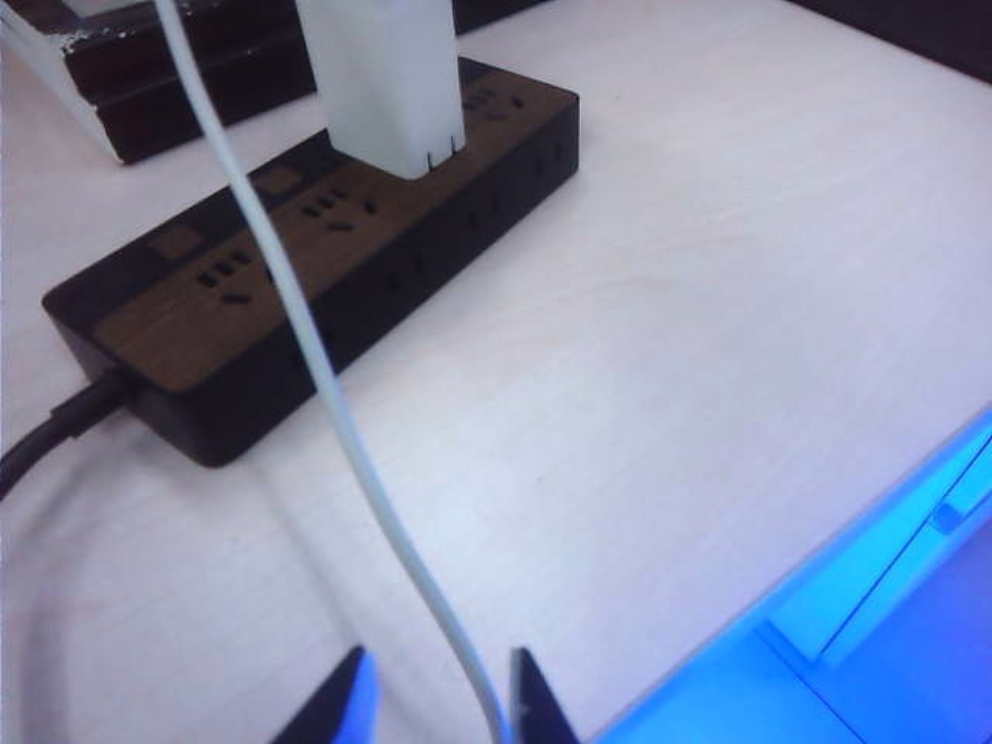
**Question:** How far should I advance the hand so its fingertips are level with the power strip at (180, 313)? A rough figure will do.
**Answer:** 11 centimetres

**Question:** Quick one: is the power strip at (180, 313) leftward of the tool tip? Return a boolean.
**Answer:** true

